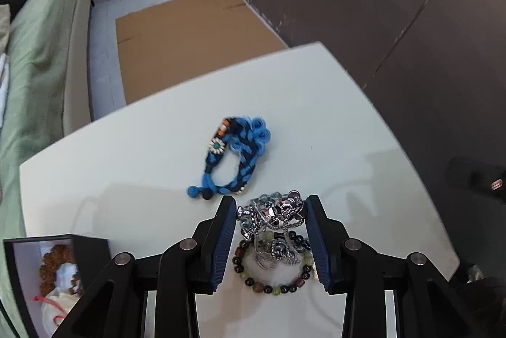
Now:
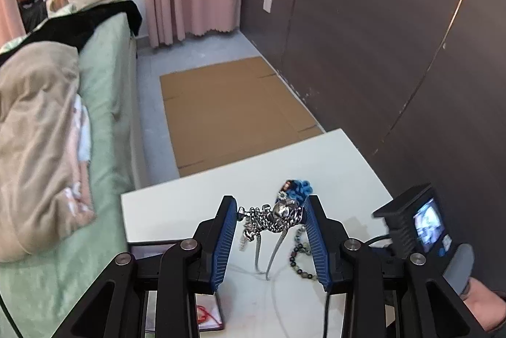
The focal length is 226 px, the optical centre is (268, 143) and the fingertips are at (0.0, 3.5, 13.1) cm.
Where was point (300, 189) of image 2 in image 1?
[249, 132]
